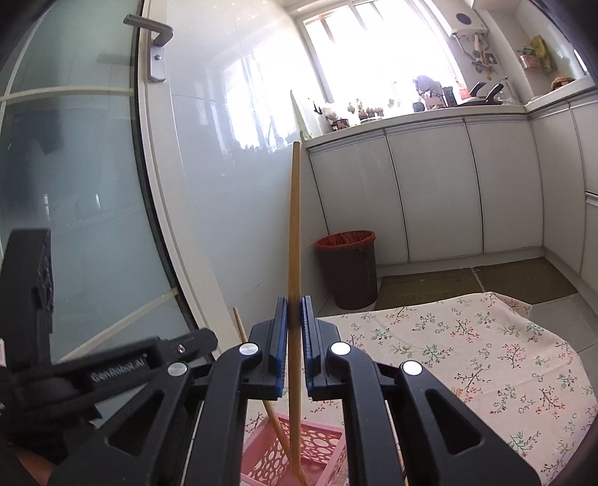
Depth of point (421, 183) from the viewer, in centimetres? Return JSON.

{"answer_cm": 89.8}

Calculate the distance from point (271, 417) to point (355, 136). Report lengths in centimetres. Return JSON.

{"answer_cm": 109.0}

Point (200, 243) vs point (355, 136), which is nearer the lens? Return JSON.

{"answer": "point (200, 243)"}

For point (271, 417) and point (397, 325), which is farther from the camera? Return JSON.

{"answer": "point (397, 325)"}

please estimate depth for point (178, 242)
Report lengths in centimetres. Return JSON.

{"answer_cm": 34.2}

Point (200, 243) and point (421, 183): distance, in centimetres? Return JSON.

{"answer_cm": 94.1}

